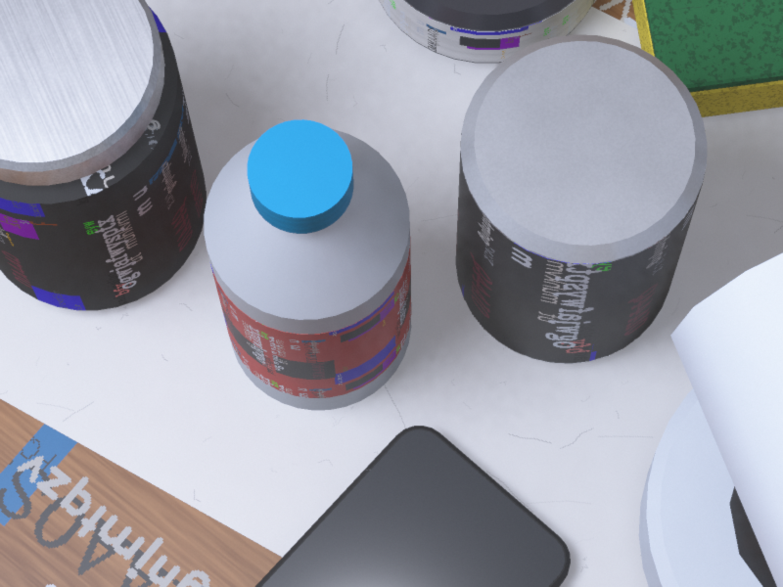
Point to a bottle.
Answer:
[312,264]

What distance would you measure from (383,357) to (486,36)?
12.2 centimetres

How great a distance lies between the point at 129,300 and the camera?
0.785 meters

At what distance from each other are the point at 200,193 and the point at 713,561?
0.209m

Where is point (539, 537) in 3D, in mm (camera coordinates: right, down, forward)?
(48, 80, 757)

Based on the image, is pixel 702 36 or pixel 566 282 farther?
pixel 702 36

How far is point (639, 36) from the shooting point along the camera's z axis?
32.27 inches

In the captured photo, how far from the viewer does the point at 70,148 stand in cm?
67.5

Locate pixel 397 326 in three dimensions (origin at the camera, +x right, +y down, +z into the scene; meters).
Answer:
(0.002, 0.011, 0.743)

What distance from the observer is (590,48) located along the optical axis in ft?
2.302

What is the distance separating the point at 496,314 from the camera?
2.489ft

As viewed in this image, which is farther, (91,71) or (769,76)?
(769,76)

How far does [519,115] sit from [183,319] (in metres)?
0.158

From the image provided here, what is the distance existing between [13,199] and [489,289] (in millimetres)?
155

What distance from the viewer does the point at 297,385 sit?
0.755 m

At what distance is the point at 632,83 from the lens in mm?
698

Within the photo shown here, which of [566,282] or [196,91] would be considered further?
[196,91]

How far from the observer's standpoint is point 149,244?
0.751 m
